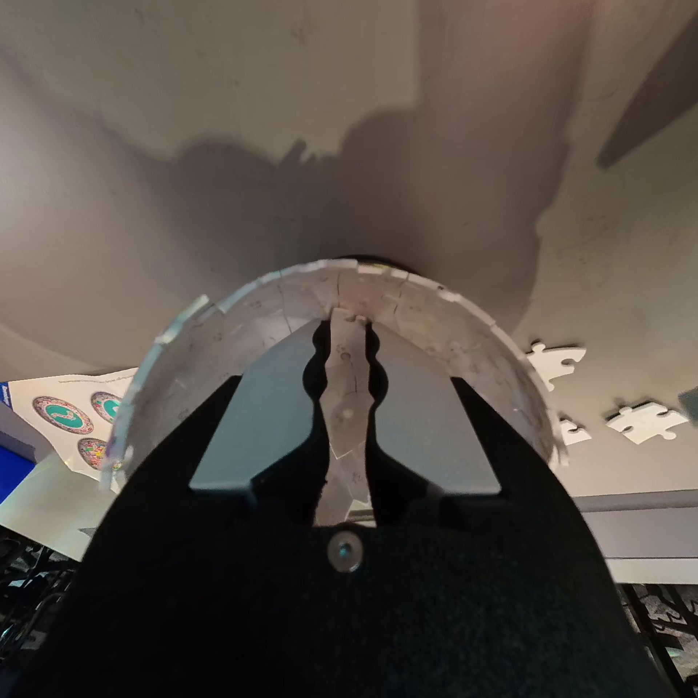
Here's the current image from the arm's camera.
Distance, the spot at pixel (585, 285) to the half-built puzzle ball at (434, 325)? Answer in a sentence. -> Going straight from the spot at pixel (585, 285) to the half-built puzzle ball at (434, 325) covers 8.0 centimetres.
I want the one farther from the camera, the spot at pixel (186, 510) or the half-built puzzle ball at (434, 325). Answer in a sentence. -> Looking at the spot at pixel (186, 510) and the half-built puzzle ball at (434, 325), the one further back is the half-built puzzle ball at (434, 325).
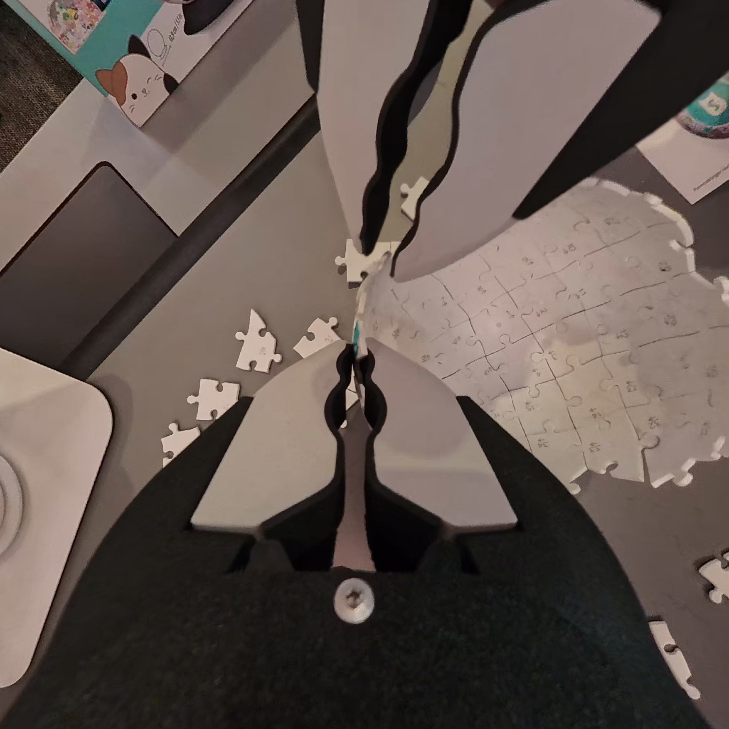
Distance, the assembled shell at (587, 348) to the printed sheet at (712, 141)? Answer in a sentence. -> Going straight from the assembled shell at (587, 348) to the printed sheet at (712, 141) covers 15.1 centimetres.
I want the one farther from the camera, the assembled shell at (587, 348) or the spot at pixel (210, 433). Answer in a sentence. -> Looking at the assembled shell at (587, 348) and the spot at pixel (210, 433), the one further back is the assembled shell at (587, 348).
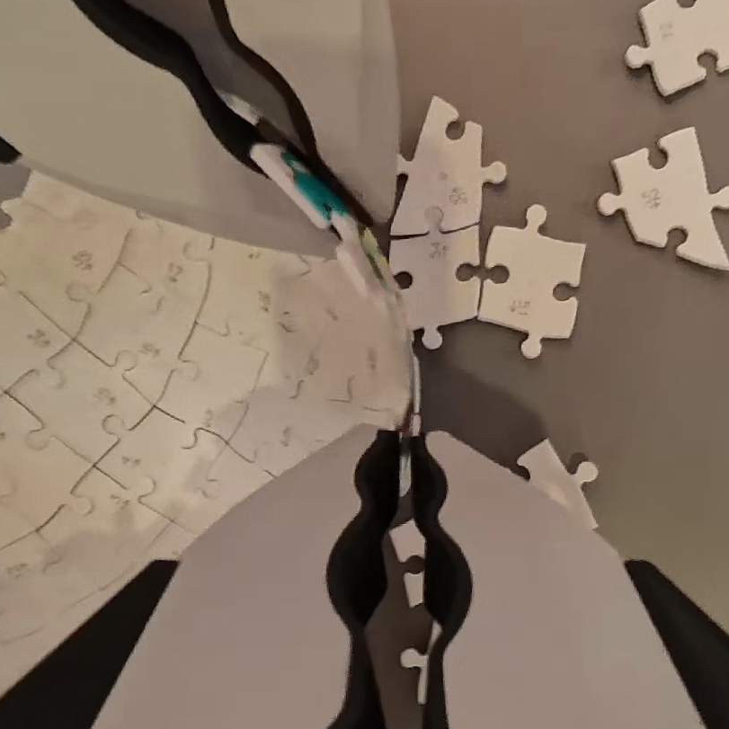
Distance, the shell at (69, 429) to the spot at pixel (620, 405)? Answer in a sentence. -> Going straight from the shell at (69, 429) to the spot at pixel (620, 405) covers 15.4 centimetres.
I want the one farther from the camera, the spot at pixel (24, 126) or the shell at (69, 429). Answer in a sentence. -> Looking at the spot at pixel (24, 126) and the shell at (69, 429), the one further back is the shell at (69, 429).
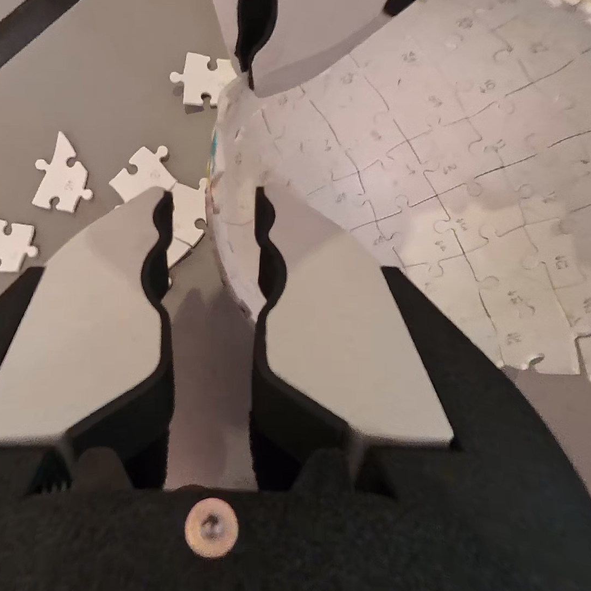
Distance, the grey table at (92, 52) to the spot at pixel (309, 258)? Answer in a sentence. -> Going straight from the grey table at (92, 52) to the spot at pixel (309, 258) covers 19.9 centimetres.
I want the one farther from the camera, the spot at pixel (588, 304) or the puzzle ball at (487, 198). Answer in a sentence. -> Looking at the spot at pixel (588, 304) and the puzzle ball at (487, 198), the one further back is the puzzle ball at (487, 198).
